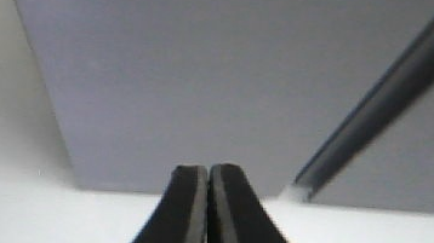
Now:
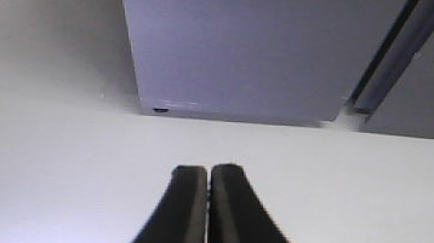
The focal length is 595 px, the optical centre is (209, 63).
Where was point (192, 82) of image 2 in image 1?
[131, 169]
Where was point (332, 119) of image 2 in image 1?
[277, 193]
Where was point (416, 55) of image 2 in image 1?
[354, 154]
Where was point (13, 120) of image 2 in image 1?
out of view
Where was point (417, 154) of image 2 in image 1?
[358, 228]
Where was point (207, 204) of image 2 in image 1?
on the gripper
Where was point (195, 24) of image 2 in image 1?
[132, 128]
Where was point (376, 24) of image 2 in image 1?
[314, 131]
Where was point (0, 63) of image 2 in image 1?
out of view
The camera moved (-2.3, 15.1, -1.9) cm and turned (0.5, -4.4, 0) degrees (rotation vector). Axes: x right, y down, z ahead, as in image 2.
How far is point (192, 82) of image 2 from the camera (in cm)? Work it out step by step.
Same point in image 1: (131, 169)
Lens distortion: small
With the camera's turn undone = (131, 169) rotated by (-0.5, 4.4, 0) degrees = (177, 174)
Parallax in y = 174 − 82 = 92 px
Pixels from centre = 174 − 63 = 111 px
Depth = (focal length × move down − pixels from centre × move ahead) / parallax = (595 × 15.1 − 111 × (-1.9)) / 92 = (8984.5 − (-210.9)) / 92 = 9195.4 / 92 = 100.0 cm
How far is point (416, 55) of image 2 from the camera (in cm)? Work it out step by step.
Same point in image 1: (354, 154)
Lens distortion: small
With the camera's turn undone = (354, 154) rotated by (-0.5, 4.4, 0) degrees = (404, 161)
Parallax in y = 161 − 55 = 106 px
Pixels from centre = 161 − 63 = 98 px
Depth = (focal length × move down − pixels from centre × move ahead) / parallax = (595 × 15.1 − 98 × (-1.9)) / 106 = (8984.5 − (-186.2)) / 106 = 9170.7 / 106 = 86.5 cm
